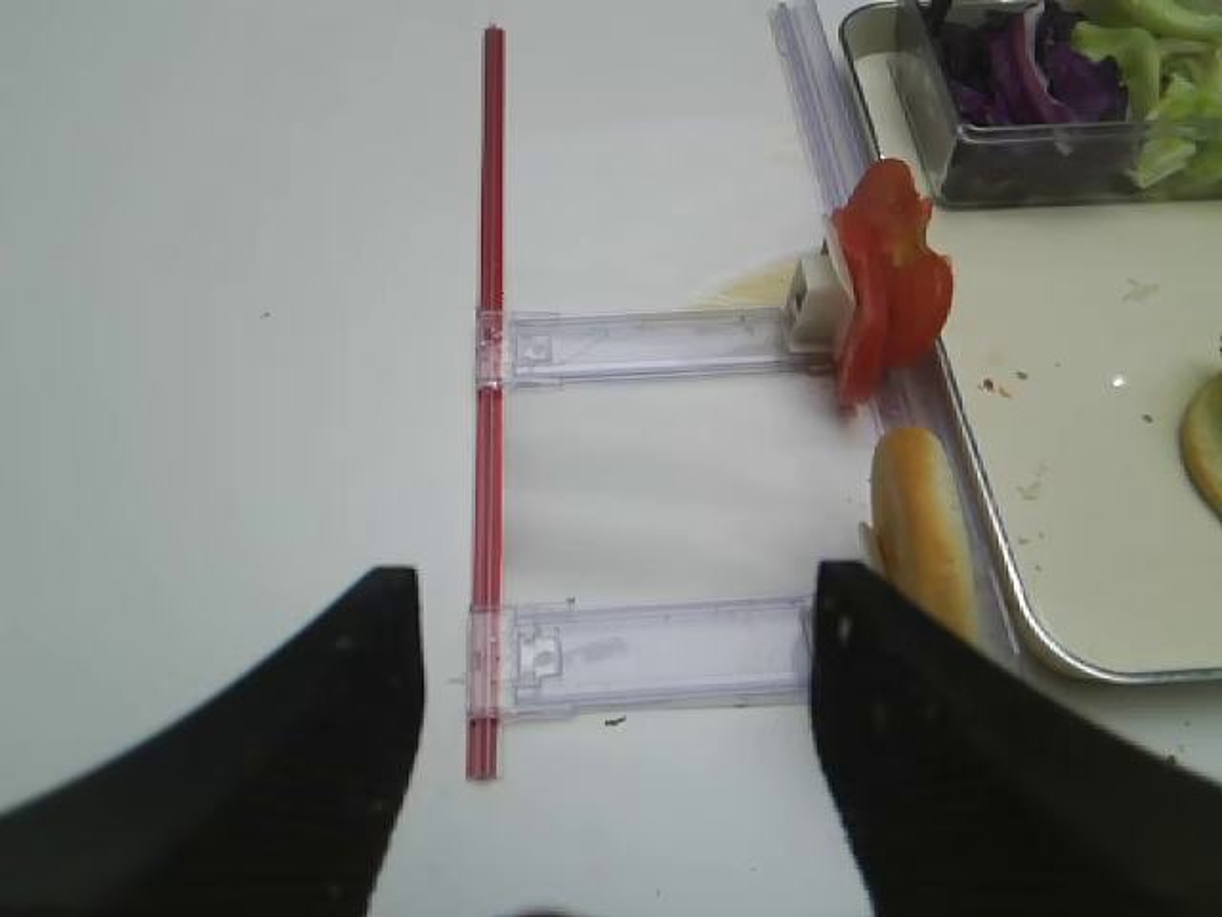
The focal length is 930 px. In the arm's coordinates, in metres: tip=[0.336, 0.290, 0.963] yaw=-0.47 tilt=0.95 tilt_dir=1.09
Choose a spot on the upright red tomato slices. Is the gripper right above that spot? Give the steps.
Upright red tomato slices: pixel (890, 285)
Spot straight below the gripper: (602, 867)
Offset right in the picture ≈ 0.113 m
Offset up in the picture ≈ 0.200 m
Picture right, in the arm's axes = (cos(yaw), sin(yaw)) = (cos(-0.47), sin(-0.47)) = (0.892, -0.453)
Picture up, in the arm's axes = (-sin(yaw), cos(yaw)) = (0.453, 0.892)
Move = offset right × picture right + offset up × picture up = 0.113 × (0.892, -0.453) + 0.200 × (0.453, 0.892) = (0.191, 0.127) m
Goal = tip + move = (0.336, 0.290) + (0.191, 0.127) = (0.527, 0.417) m
Length of the move = √(0.191² + 0.127²) = 0.229 m
Lined up (within 0.02 m)? 0.229 ≥ 0.02, so no
